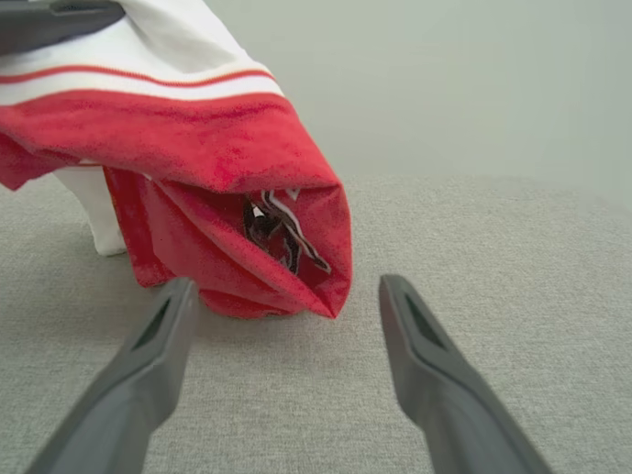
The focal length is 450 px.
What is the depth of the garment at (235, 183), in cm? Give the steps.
Physical size: about 16.2 cm
Edge pixels: (47, 47), (352, 268)
Apparent size = sqrt((352 - 47)^2 + (268 - 47)^2) = 377 px
Distance from the camera = focal length * physical size / apparent size = 450 * 16.2 / 377 = 19.3 cm
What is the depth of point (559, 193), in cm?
45.2
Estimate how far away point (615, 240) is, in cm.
37.4
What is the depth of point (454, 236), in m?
0.365
